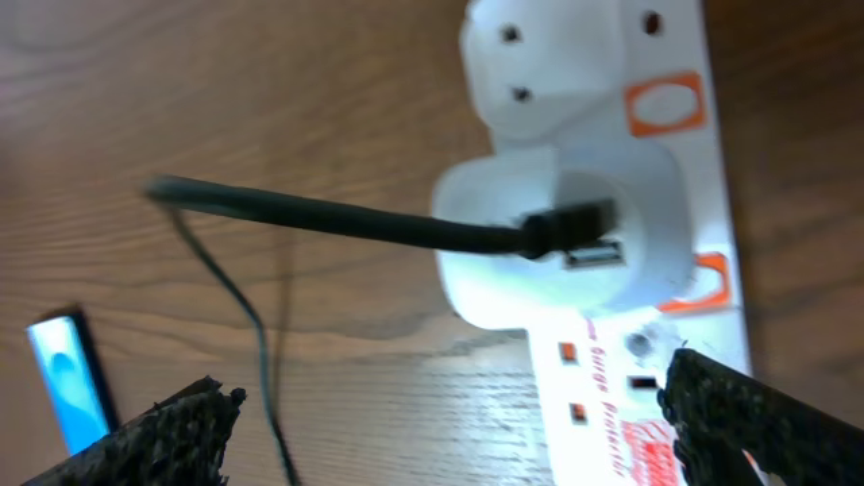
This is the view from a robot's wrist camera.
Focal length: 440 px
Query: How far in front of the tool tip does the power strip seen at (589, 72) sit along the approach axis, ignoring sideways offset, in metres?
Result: 0.066 m
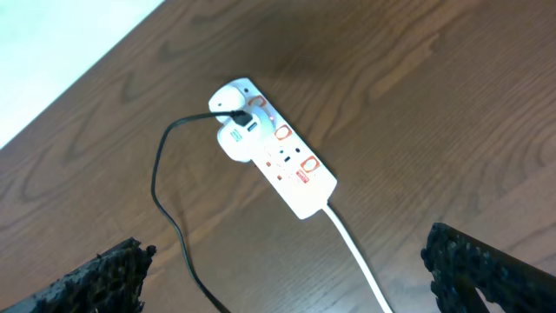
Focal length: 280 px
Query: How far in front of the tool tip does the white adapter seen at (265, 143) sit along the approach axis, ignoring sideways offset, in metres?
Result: 0.260 m
